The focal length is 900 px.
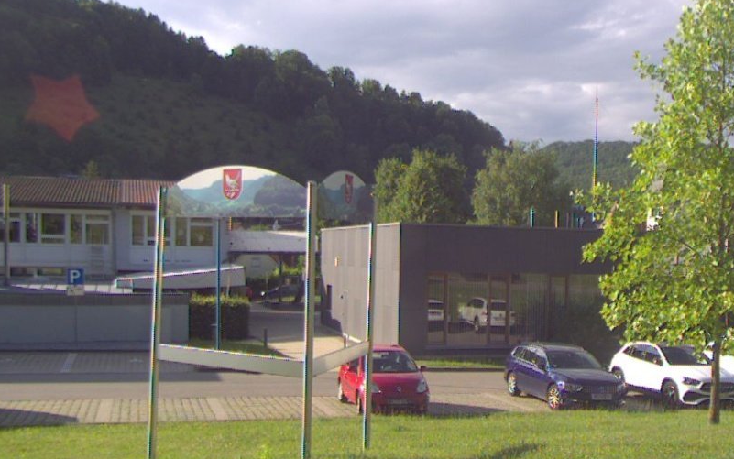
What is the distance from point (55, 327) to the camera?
3409 centimetres

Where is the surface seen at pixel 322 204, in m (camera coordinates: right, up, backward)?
(-0.52, 0.27, -10.90)

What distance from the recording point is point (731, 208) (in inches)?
560

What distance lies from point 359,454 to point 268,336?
3016 centimetres

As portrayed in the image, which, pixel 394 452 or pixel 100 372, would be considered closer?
pixel 394 452

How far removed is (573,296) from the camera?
34180mm

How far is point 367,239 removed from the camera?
1273 cm

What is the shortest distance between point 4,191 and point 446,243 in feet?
71.7

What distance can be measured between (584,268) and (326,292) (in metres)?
15.2

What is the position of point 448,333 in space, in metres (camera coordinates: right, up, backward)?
(3.39, -4.11, -37.03)

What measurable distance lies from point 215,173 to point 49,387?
14.0m

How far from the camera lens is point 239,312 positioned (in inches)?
1683

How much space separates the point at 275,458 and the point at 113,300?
2646 cm

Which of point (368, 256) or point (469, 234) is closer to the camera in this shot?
point (368, 256)

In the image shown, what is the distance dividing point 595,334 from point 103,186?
31.1 meters

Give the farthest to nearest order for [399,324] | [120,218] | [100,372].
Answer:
[120,218] → [399,324] → [100,372]

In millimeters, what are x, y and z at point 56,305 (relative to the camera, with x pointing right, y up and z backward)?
(-11313, -2743, -34059)

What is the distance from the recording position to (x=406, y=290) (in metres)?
34.1

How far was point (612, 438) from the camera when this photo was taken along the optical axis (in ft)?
36.6

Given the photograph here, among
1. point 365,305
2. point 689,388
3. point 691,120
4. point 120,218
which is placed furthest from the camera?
point 120,218

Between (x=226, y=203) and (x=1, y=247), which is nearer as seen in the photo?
(x=226, y=203)

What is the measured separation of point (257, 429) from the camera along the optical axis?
49.4 ft

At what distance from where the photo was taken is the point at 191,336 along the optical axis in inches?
1360
